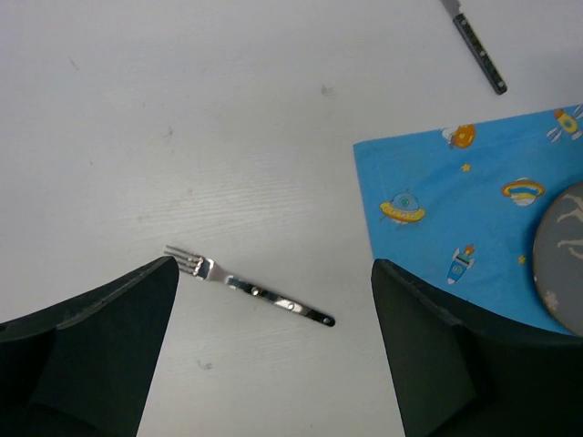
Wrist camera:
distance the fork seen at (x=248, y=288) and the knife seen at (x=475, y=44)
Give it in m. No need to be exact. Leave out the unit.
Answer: 0.42
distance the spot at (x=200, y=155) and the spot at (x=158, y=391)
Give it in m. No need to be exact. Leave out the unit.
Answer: 0.28
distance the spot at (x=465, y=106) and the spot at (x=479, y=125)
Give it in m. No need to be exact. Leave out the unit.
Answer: 0.03
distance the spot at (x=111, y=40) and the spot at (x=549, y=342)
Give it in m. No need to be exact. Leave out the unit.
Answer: 0.49
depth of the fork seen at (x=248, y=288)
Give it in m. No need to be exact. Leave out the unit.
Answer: 0.41
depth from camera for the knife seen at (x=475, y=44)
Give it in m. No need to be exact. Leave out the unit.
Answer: 0.45
